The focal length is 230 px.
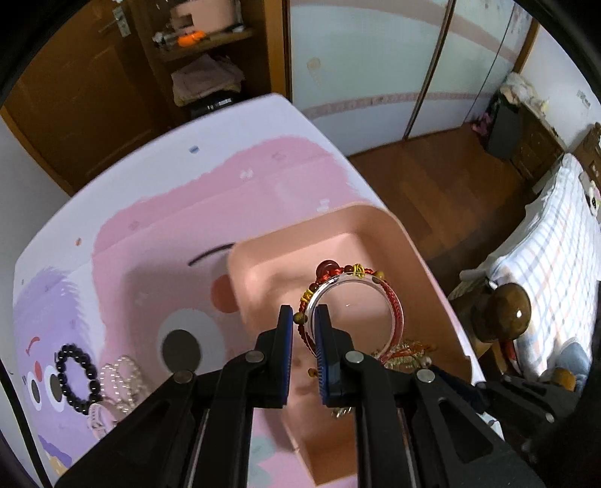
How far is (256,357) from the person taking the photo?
0.249 feet

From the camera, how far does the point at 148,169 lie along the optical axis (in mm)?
252

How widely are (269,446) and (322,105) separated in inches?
37.61

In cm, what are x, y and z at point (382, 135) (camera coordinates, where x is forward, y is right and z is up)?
(107.6, 45.2, 64.8)

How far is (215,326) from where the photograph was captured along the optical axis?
0.179 m

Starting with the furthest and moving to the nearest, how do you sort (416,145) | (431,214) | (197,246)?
(416,145)
(431,214)
(197,246)

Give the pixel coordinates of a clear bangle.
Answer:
[394,299]

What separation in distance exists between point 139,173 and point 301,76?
0.623 metres

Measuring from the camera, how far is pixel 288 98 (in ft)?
2.164

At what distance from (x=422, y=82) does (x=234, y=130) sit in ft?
3.635

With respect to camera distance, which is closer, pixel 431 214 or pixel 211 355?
pixel 211 355

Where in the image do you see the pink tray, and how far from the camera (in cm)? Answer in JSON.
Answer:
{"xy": [376, 222], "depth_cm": 17.7}

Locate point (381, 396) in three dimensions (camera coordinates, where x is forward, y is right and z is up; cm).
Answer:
(5.7, 2.5, -4.2)

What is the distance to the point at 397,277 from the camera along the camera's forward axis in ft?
0.585

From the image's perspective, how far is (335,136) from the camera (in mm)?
943

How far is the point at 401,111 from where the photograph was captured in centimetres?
94.4

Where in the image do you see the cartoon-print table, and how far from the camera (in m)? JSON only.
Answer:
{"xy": [150, 180], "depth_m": 0.243}

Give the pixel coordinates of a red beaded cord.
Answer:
[334,269]

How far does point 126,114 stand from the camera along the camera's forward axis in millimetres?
805

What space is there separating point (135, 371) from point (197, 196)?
0.193 m

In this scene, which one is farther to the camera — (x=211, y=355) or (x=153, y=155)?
(x=153, y=155)
